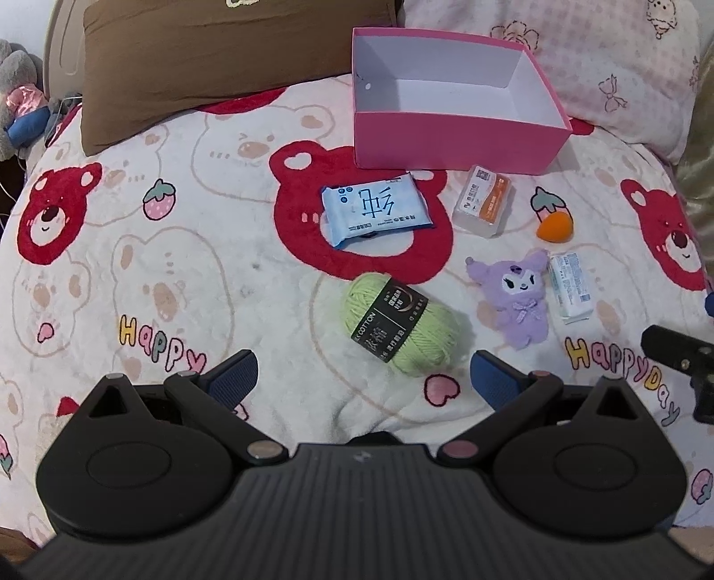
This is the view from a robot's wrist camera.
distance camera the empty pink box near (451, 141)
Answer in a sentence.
The scene depth at the empty pink box near (451, 141) is 0.380 m.
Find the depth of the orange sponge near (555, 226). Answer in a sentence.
The z-distance from the camera to the orange sponge near (555, 226) is 0.381 m.
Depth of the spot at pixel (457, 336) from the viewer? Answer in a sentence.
Seen from the camera, the spot at pixel (457, 336) lies at a depth of 0.320 m.
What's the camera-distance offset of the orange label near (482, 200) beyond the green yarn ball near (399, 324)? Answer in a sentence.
Along the viewing axis, the orange label near (482, 200) lies beyond the green yarn ball near (399, 324) by 0.089 m.
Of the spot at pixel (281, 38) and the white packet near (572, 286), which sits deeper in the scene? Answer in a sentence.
From the camera's viewpoint, the farther of the spot at pixel (281, 38) and the white packet near (572, 286) is the spot at pixel (281, 38).
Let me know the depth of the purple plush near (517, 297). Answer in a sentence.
The z-distance from the camera to the purple plush near (517, 297) is 0.348 m.
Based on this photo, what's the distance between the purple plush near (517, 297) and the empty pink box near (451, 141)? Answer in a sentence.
The real-world distance between the purple plush near (517, 297) and the empty pink box near (451, 141) is approximately 0.205 m.
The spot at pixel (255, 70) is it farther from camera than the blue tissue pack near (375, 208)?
yep
